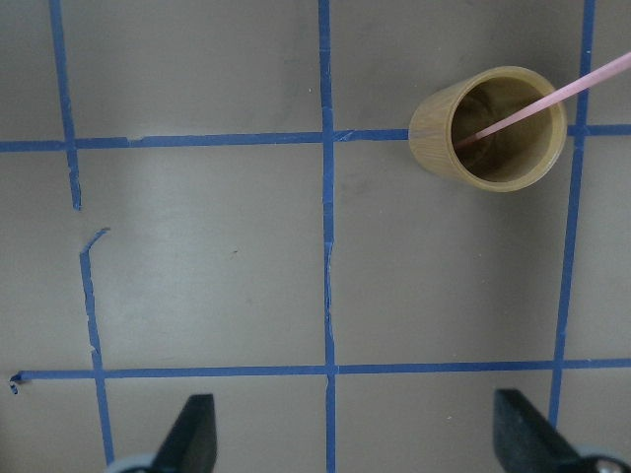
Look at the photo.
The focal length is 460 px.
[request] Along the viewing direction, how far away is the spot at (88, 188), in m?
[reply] 0.446 meters
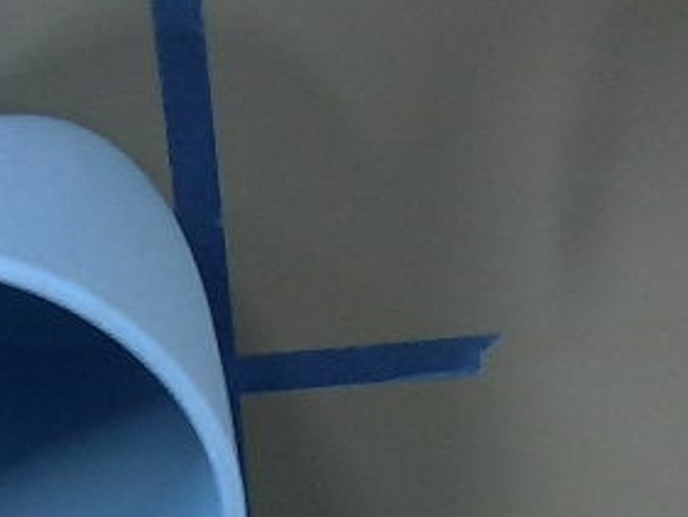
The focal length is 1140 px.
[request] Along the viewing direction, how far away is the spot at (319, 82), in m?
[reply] 0.233 meters
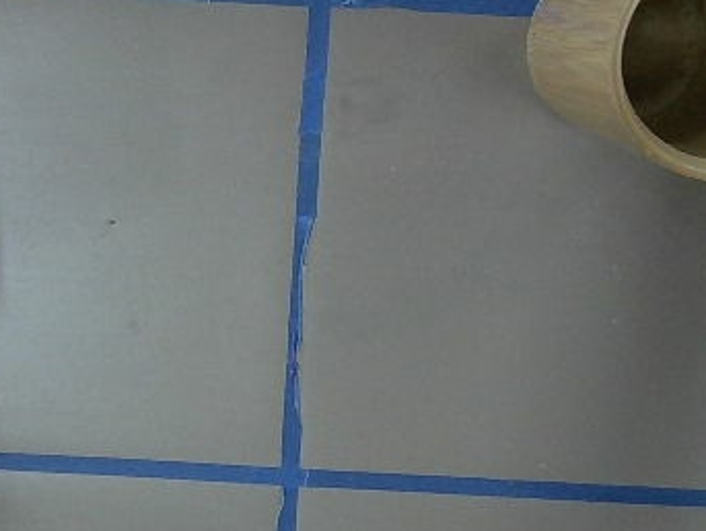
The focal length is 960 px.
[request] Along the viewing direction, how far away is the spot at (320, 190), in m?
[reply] 0.456 meters
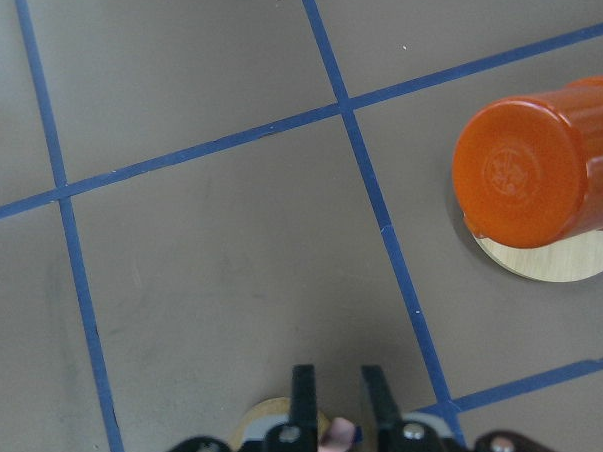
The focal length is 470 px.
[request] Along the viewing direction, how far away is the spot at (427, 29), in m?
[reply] 0.375 meters
